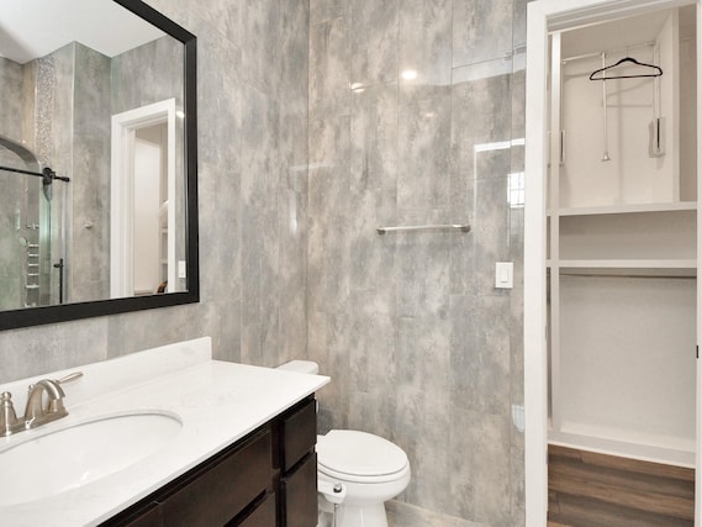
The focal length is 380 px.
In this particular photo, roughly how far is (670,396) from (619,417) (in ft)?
1.06

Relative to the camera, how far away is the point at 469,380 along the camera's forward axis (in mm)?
1723

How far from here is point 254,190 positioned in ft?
5.68

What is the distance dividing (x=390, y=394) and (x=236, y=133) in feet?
4.64

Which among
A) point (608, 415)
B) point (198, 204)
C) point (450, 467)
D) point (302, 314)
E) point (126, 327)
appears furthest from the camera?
point (608, 415)

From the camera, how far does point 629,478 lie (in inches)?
83.9

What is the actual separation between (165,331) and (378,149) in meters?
1.27

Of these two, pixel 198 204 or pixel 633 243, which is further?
pixel 633 243

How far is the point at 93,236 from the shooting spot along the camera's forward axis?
115cm

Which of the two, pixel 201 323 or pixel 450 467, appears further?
pixel 450 467

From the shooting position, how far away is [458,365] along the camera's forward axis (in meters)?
1.75

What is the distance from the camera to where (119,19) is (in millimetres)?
1204

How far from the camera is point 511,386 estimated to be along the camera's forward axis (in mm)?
1634

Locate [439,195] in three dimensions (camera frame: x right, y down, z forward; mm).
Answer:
(425, -323, 1792)

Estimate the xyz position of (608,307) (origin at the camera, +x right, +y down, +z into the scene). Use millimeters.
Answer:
(1740, 299, 2490)

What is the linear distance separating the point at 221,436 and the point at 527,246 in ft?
4.42

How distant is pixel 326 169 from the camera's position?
6.78ft

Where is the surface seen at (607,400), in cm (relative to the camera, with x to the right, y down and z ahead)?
(173, 92, 248)

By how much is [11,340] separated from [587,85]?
10.7 ft

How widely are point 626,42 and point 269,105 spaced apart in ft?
7.89

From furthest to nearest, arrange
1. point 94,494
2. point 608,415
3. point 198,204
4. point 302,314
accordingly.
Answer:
point 608,415, point 302,314, point 198,204, point 94,494

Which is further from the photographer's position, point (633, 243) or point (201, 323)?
point (633, 243)

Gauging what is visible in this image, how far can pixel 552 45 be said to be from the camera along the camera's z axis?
92.1 inches
